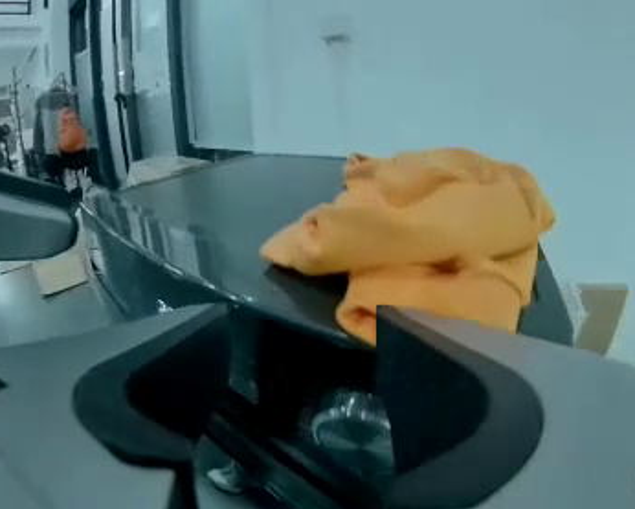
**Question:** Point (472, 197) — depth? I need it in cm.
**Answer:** 19.9 centimeters

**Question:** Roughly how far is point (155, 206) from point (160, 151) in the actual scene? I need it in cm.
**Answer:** 204.8 centimeters

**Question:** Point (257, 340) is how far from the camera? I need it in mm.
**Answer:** 196 millimeters

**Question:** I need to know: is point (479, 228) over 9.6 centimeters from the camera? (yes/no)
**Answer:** Yes

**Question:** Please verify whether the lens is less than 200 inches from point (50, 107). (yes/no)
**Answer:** Yes

